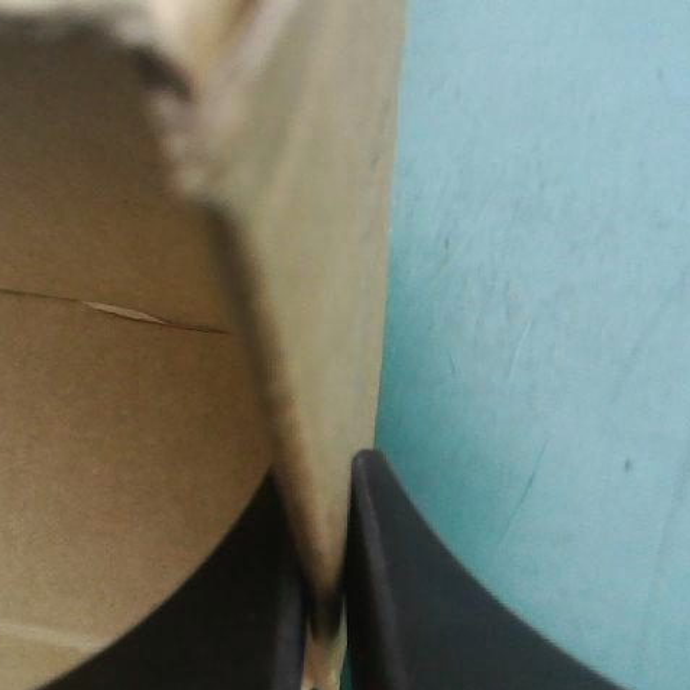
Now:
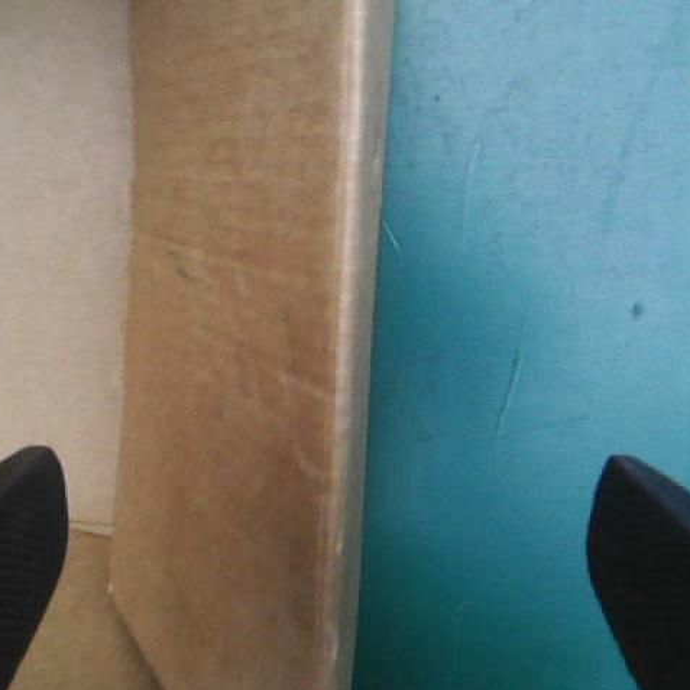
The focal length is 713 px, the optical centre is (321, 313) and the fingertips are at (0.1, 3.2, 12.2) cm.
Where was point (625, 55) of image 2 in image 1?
[644, 288]
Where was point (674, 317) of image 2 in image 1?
[655, 477]
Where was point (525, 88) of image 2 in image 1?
[570, 293]
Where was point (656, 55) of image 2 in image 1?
[666, 293]
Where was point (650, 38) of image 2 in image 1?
[663, 281]
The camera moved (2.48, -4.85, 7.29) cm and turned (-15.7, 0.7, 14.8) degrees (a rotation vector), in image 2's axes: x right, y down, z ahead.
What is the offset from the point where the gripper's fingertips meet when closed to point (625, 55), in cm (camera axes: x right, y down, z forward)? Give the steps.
Match in image 1: (644, 288)
Lens distortion: small
Corrected for the turn = (644, 288) rotated by (15.7, -0.7, -14.8) degrees = (610, 0)
Disparity in y = 0 - 55 = -55 px
Pixels from centre = 0 - 313 = -313 px
Depth = (focal length * move down - pixels from centre * move ahead) / disparity = (713 * (-4.85) - (-313) * 7.29) / (-55) = (-3458.05 - (-2281.77)) / (-55) = -1176.28 / (-55) = 21.4 cm
Right of the camera = (x - centre x) * depth / focal length = (625 - 321) * 21.4 / 713 = 9.1 cm
Down from the camera = (y - centre y) * depth / focal length = (55 - 313) * 21.4 / 713 = -7.7 cm
Offset = (right, down, depth) - fingertips = (9.1, -7.7, 21.4) - (0.1, 3.2, 12.2) = (9.0, -10.9, 9.2) cm
Is that point where the fingertips would close? no
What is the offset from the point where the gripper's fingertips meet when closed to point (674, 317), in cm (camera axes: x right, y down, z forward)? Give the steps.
Match in image 1: (655, 477)
Lens distortion: small
Corrected for the turn = (655, 477) rotated by (15.7, -0.7, -14.8) degrees = (647, 193)
Disparity in y = 193 - 317 = -124 px
Pixels from centre = 193 - 313 = -120 px
Depth = (focal length * move down - pixels from centre * move ahead) / disparity = (713 * (-4.85) - (-120) * 7.29) / (-124) = (-3458.05 - (-874.8)) / (-124) = -2583.25 / (-124) = 20.8 cm
Right of the camera = (x - centre x) * depth / focal length = (674 - 321) * 20.8 / 713 = 10.3 cm
Down from the camera = (y - centre y) * depth / focal length = (317 - 313) * 20.8 / 713 = 0.1 cm
Offset = (right, down, depth) - fingertips = (10.3, 0.1, 20.8) - (0.1, 3.2, 12.2) = (10.2, -3.1, 8.6) cm
Is that point where the fingertips would close? no
